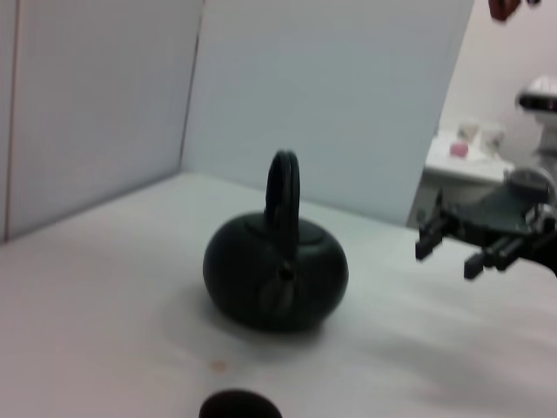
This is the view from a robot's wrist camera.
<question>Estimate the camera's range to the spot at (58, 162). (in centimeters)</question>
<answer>Estimated at 59 cm.</answer>
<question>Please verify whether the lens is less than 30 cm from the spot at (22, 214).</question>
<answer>no</answer>
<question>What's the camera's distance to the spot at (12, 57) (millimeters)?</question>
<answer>The spot at (12, 57) sits about 483 mm away.</answer>
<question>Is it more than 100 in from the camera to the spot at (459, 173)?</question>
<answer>no</answer>
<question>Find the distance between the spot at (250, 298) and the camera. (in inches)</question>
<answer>I'd say 17 in.</answer>
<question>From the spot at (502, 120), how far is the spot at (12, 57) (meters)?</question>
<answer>I'd say 1.77 m.</answer>
